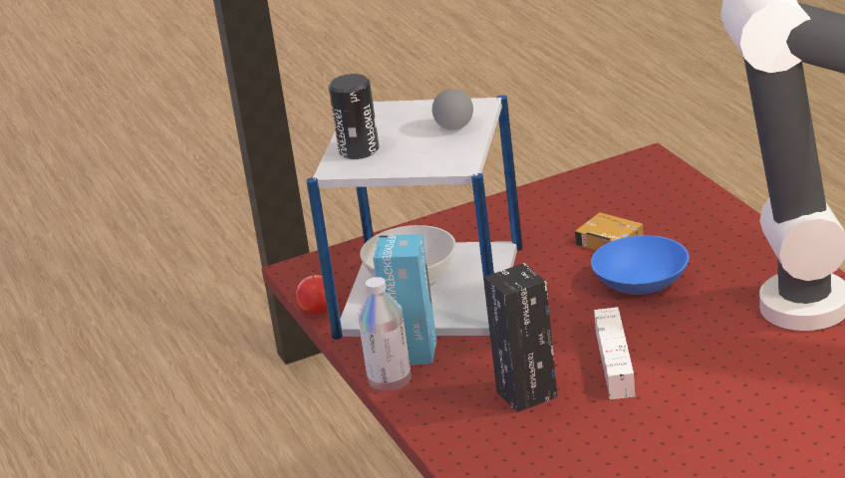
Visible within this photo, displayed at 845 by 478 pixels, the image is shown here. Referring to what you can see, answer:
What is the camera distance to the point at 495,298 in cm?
274.4

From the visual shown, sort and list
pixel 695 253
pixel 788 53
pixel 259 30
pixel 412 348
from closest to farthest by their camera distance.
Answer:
pixel 788 53
pixel 412 348
pixel 695 253
pixel 259 30

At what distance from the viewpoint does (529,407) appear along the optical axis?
281.3cm

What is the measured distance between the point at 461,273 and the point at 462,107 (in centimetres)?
32.5

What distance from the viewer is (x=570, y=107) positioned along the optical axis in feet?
18.830

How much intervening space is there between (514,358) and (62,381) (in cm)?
218.6

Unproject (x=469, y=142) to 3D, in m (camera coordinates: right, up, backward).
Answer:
(0.075, 0.152, -2.972)

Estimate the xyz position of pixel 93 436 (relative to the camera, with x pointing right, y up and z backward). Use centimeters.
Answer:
(-78.1, -46.9, -444.7)

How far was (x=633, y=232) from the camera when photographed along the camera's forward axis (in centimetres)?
319.6

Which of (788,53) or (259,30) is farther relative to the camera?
(259,30)

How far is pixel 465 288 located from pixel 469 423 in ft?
1.235

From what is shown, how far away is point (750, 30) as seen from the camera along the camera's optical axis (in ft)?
8.752

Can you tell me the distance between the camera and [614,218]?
3.241 m

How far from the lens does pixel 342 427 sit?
4.358 metres

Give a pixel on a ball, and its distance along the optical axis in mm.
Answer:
(452, 109), 2977 mm

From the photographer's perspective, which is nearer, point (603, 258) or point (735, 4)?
point (735, 4)

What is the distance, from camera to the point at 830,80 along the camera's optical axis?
5691 mm

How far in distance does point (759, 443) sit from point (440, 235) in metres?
0.746
